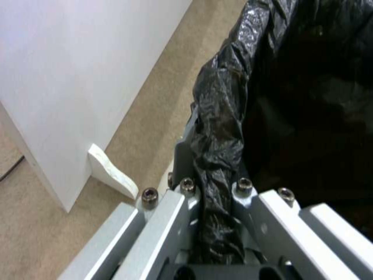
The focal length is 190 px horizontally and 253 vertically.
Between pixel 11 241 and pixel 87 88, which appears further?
pixel 11 241

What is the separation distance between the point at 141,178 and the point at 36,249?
28.5 cm

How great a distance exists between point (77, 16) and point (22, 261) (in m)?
0.44

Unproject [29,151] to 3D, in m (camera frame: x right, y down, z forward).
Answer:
(-0.247, 0.014, 0.295)

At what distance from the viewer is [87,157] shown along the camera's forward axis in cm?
49.0

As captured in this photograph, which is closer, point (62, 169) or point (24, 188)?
point (62, 169)

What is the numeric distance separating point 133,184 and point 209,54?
640 mm

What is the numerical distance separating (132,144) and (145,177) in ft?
0.32

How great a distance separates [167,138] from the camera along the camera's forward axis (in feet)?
2.22

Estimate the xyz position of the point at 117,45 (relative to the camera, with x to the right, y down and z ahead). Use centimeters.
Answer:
(-16.6, -17.0, 45.7)

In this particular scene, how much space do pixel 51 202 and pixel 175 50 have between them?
662 millimetres

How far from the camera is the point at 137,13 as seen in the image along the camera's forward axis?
19.69 inches

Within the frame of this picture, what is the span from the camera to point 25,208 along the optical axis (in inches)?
19.09

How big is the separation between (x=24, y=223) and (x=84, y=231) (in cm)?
14.4

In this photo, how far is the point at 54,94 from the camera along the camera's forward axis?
30.5 cm

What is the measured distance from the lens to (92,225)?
50.3cm

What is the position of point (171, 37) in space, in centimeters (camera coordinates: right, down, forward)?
(-7.0, -37.0, 92.1)

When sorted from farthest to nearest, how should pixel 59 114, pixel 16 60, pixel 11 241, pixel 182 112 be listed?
pixel 182 112 → pixel 11 241 → pixel 59 114 → pixel 16 60

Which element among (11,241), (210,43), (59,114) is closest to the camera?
(59,114)

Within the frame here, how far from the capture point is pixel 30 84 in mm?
257

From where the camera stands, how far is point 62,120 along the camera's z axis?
0.35 m

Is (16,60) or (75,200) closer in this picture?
(16,60)

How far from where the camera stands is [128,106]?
0.67 m
